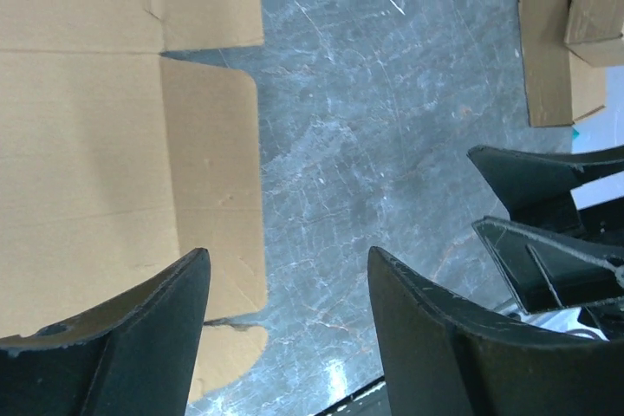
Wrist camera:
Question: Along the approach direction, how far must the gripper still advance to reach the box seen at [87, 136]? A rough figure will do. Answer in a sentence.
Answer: The forward offset of the box seen at [87, 136] from the gripper's fingertips along the gripper's axis is 9 cm.

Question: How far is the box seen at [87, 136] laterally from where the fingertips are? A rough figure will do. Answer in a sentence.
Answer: Laterally, the box seen at [87, 136] lies away from the gripper tips by 11 cm to the left.

